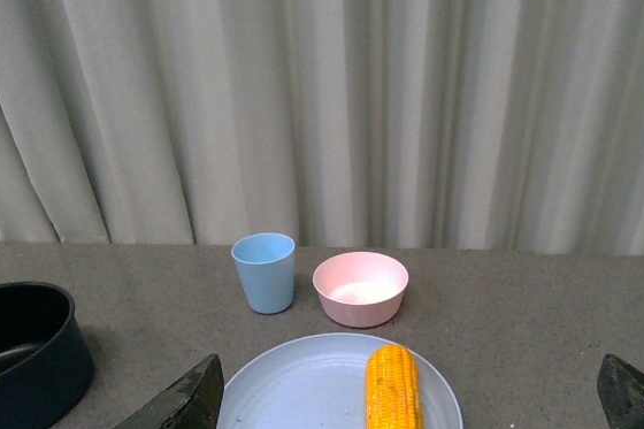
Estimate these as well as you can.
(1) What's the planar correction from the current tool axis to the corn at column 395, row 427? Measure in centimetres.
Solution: 1.6 right, 22.7 down
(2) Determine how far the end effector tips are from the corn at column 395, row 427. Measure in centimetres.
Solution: 28.8
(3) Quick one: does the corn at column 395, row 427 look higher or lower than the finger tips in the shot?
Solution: lower
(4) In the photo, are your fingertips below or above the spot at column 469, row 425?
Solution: above
